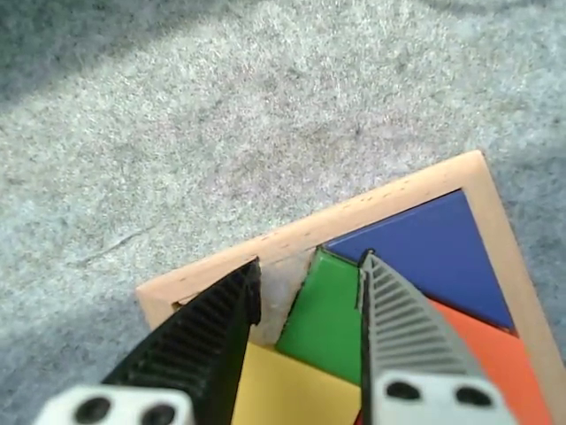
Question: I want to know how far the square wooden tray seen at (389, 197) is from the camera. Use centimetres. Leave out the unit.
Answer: 12.8

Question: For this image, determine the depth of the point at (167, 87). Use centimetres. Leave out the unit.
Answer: 13.7

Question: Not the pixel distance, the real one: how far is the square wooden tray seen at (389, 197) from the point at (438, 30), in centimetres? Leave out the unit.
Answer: 5.8

